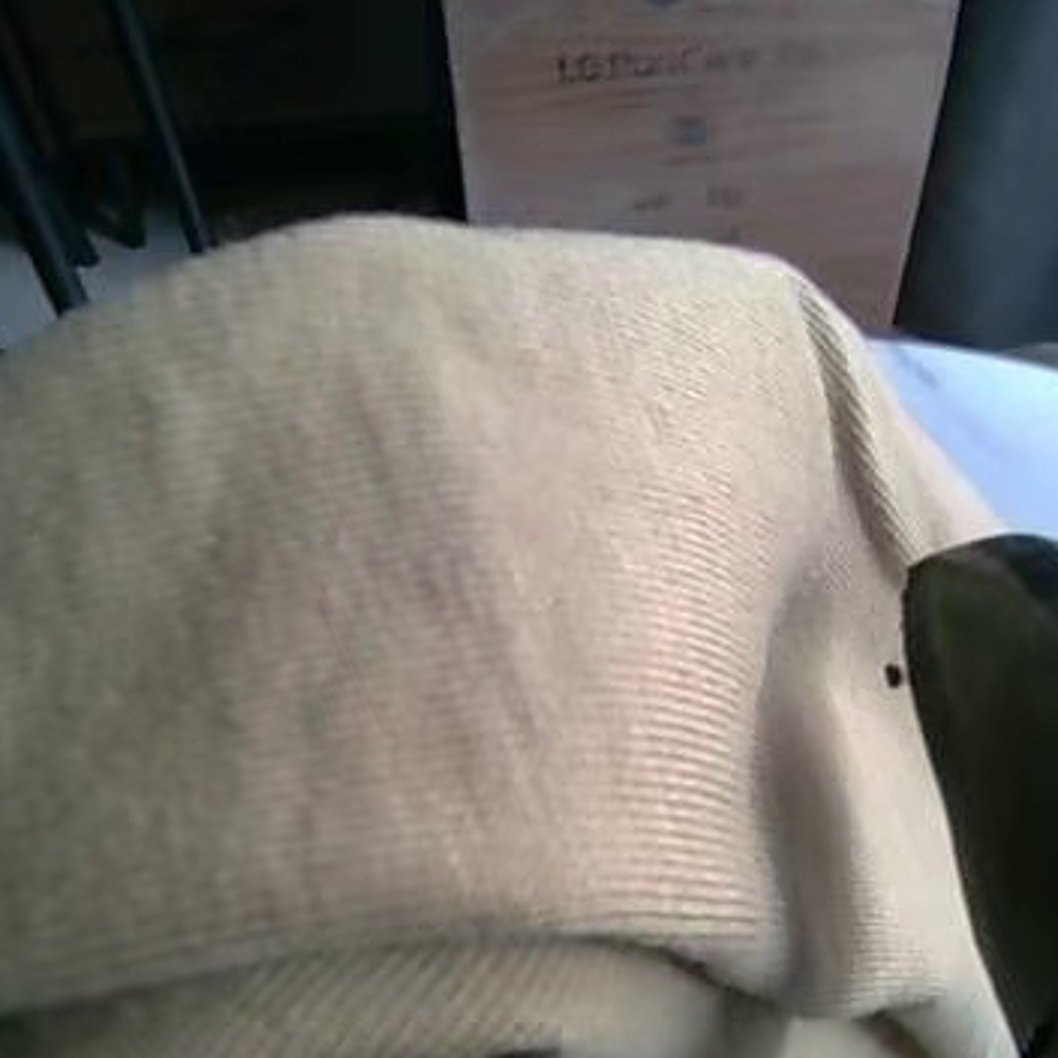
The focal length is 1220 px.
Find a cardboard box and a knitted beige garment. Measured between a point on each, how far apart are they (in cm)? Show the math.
Cardboard box: at (704, 100), depth ≈ 90.5 cm
Knitted beige garment: at (338, 671), depth ≈ 6.0 cm
Offset across the image ≈ 45.2 cm
Depth offset = 90.5 - 6.0 = 84.5 cm
Distance = √(offset across the image² + depth offset²) = √(45.2² + 84.5²) = 95.8 cm
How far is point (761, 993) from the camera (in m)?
0.085
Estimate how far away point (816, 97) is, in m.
0.903
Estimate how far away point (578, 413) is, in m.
0.073
